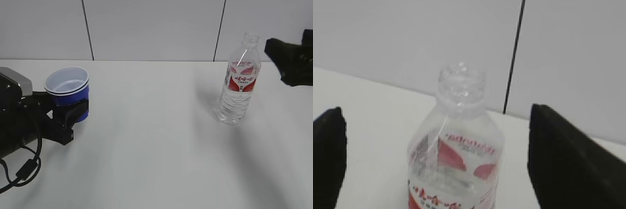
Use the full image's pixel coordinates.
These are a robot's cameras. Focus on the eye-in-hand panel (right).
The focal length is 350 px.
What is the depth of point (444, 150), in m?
0.223
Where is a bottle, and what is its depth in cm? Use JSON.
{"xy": [452, 169], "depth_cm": 22.2}
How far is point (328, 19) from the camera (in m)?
0.565
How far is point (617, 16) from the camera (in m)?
0.413
